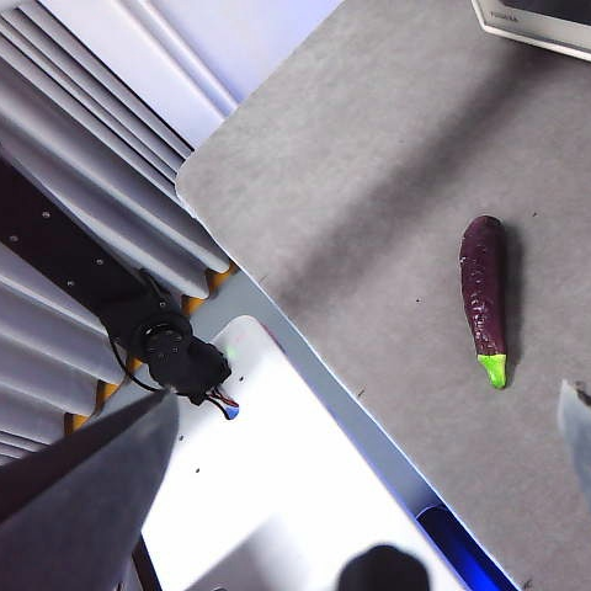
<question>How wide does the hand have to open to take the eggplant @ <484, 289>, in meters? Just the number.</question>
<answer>0.037</answer>
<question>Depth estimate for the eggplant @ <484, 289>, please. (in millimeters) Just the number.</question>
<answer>494</answer>
